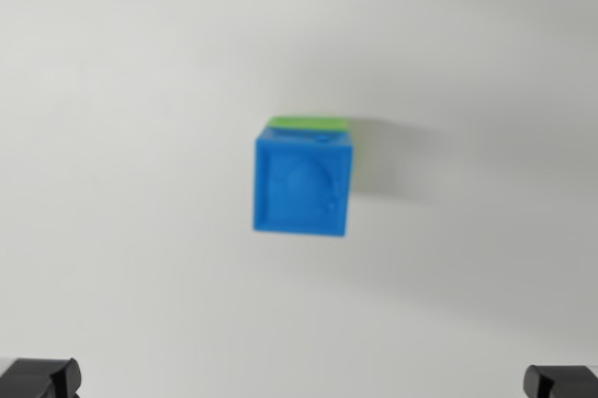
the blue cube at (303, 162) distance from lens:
31.0 centimetres.
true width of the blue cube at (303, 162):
5.2 centimetres.
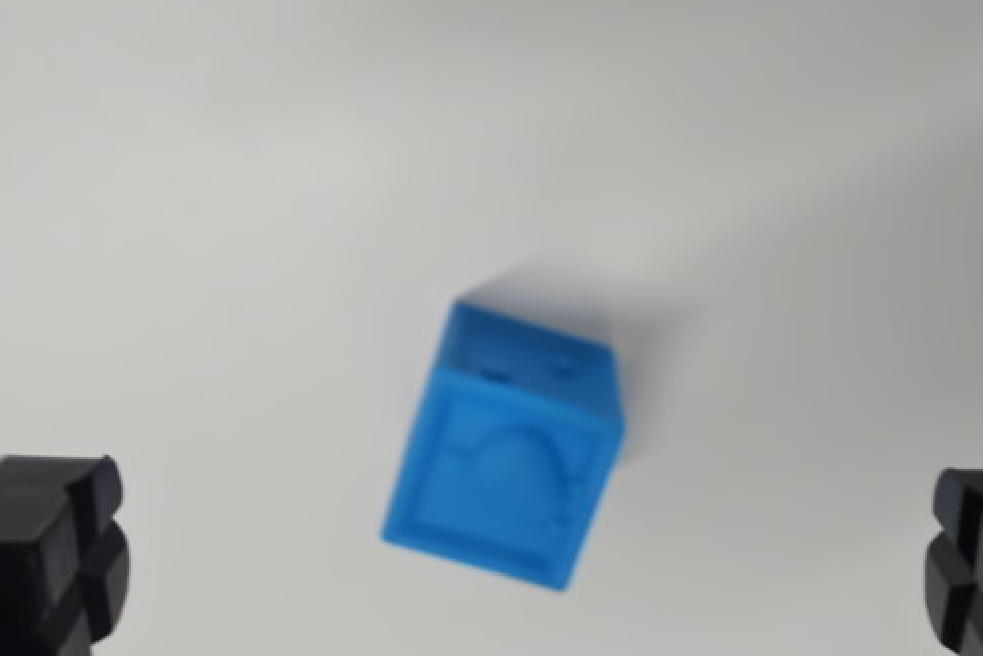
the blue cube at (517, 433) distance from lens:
26.6 centimetres.
